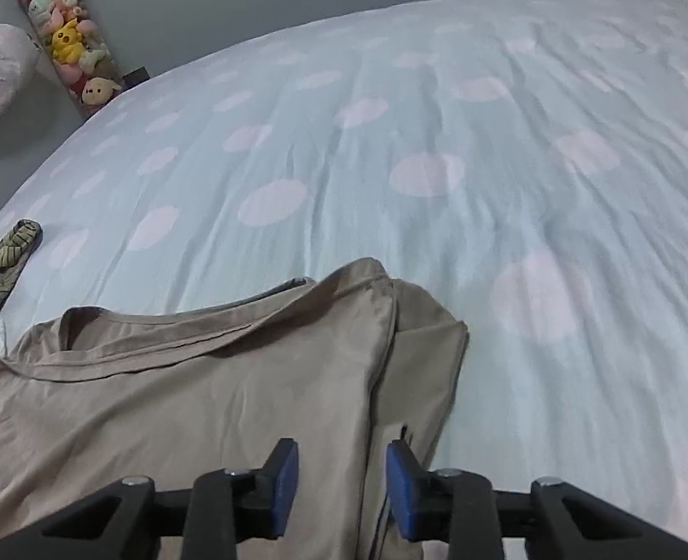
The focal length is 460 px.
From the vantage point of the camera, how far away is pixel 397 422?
0.23 metres

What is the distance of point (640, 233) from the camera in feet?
0.93

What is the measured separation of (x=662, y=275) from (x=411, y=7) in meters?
0.85

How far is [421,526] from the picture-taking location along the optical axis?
82 mm

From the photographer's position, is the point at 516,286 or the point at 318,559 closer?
the point at 318,559

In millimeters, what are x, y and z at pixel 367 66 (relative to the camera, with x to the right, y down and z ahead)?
(33, -307, 615)

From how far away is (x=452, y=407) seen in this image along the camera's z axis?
9.34 inches

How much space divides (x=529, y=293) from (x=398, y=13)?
0.81 metres

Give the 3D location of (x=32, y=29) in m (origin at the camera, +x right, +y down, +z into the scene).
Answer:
(-1.321, -1.136, 1.443)

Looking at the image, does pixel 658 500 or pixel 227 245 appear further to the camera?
pixel 227 245

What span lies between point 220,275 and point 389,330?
15.9cm

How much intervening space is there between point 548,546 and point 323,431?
0.579 ft

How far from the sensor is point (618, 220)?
0.30 meters

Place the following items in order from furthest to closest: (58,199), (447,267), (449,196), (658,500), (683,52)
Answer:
(58,199), (683,52), (449,196), (447,267), (658,500)

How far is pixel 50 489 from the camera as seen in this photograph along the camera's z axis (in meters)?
0.25

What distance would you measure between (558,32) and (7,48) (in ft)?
5.98

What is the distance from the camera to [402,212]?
35.7cm

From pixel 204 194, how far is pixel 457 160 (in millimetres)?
254

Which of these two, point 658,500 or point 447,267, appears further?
point 447,267

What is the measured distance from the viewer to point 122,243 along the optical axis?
0.45 metres

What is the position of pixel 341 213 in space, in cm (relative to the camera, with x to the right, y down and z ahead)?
(-0.2, -5.3, 36.6)

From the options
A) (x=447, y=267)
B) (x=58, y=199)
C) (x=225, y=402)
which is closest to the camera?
(x=225, y=402)

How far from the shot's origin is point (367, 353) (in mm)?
256
